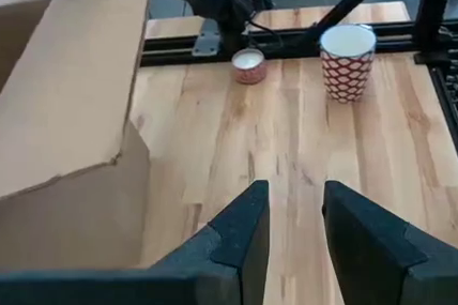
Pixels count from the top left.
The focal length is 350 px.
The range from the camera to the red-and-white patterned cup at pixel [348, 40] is 54.4 cm.
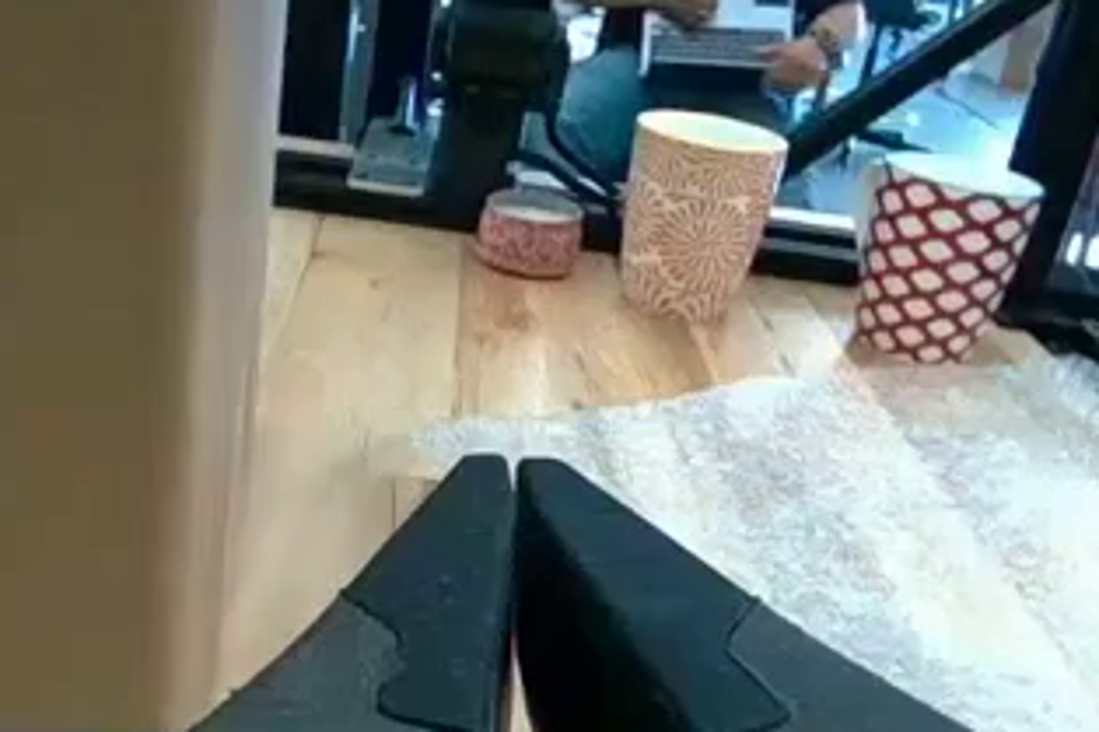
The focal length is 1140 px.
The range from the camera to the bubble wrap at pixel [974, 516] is 47.6 cm.
